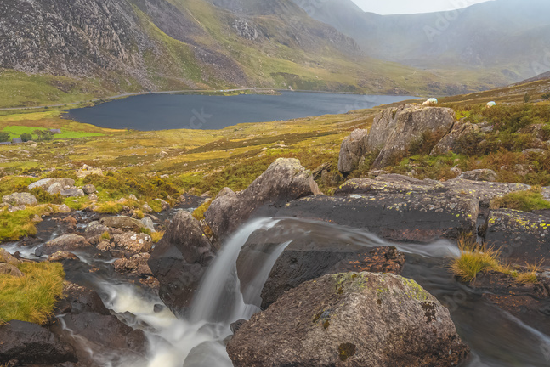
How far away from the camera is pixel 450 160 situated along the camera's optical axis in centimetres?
2404

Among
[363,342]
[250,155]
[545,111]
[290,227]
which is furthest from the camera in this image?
[250,155]

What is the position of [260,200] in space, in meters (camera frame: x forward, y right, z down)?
(19.79, -0.92, 0.93)

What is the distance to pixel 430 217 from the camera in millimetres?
14065

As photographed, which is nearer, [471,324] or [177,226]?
[471,324]

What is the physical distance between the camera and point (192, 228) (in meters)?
18.0

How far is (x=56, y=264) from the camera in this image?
17.8 m

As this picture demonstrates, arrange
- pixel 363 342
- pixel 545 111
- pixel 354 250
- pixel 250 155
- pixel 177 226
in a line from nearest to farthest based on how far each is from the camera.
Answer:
pixel 363 342, pixel 354 250, pixel 177 226, pixel 545 111, pixel 250 155

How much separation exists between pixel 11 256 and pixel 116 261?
550cm

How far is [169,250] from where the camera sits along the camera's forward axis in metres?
18.2

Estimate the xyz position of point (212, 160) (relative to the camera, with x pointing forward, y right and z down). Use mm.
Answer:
(68435, -12743, -4822)

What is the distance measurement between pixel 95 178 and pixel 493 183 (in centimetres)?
3718

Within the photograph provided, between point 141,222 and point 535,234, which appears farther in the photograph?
point 141,222

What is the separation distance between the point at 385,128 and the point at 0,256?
1116 inches

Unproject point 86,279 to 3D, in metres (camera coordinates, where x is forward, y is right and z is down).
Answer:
(17.50, -9.86, 4.98)

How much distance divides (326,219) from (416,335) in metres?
7.50

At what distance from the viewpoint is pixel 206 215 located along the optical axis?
20671 millimetres

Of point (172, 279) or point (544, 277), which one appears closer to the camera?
point (544, 277)

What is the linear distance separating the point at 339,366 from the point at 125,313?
10993 millimetres

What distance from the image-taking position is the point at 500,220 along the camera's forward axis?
42.8ft

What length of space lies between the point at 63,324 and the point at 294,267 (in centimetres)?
874

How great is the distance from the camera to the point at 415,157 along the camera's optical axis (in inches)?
1028

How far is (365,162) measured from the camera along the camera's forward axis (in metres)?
29.1
